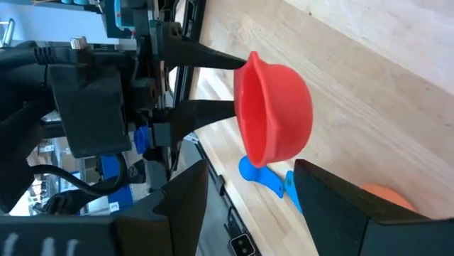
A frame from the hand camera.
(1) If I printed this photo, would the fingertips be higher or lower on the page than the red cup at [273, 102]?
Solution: Lower.
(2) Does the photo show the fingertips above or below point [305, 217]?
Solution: Above.
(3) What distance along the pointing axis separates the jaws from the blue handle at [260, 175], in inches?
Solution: 11 in.
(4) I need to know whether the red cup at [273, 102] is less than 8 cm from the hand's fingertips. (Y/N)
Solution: Y.
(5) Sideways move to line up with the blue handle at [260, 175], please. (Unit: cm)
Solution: Right: 5 cm.
